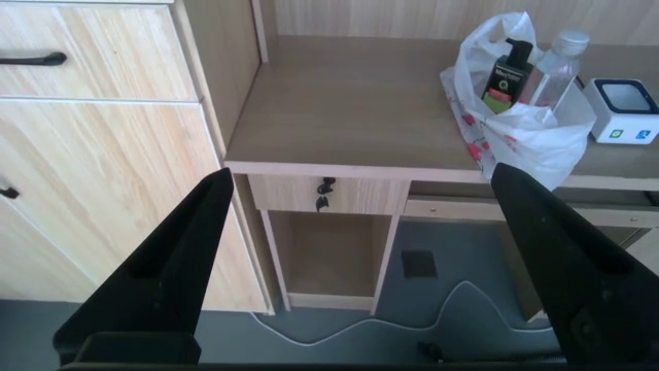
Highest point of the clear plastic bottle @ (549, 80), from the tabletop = 19 centimetres.
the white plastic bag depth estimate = 47 centimetres.
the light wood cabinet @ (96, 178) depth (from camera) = 58 centimetres.
